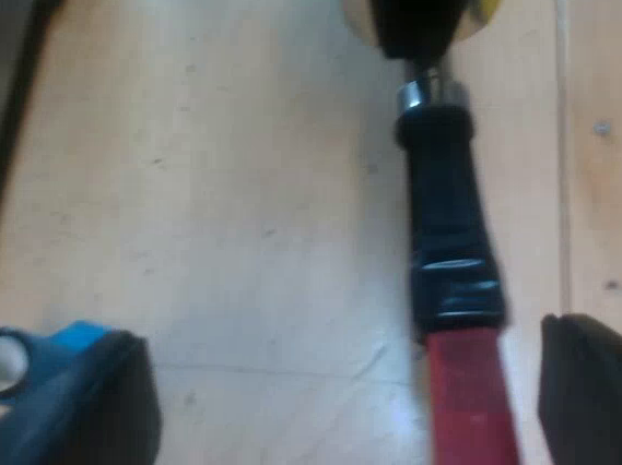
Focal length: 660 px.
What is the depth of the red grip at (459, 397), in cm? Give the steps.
Physical size ~ 2.0 cm
Opposite edges: (431, 399), (506, 396)
Size in pixels = sqrt((506 - 431)**2 + (399 - 396)**2) = 75 px
Depth = focal length * physical size / size in pixels = 660 * 2.0 / 75 = 17.6 cm
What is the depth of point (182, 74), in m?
0.33
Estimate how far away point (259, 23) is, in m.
0.33
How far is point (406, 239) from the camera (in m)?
0.28
